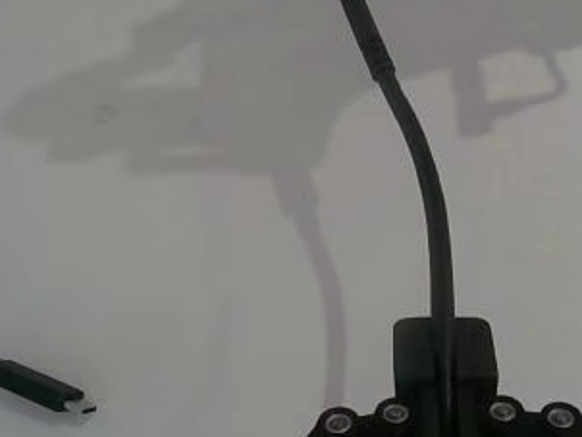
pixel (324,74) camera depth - 28.5 cm.
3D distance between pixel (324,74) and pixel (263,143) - 3.8 cm.
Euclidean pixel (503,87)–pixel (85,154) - 14.9 cm.
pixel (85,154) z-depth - 27.7 cm.
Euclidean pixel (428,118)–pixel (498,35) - 4.7 cm.
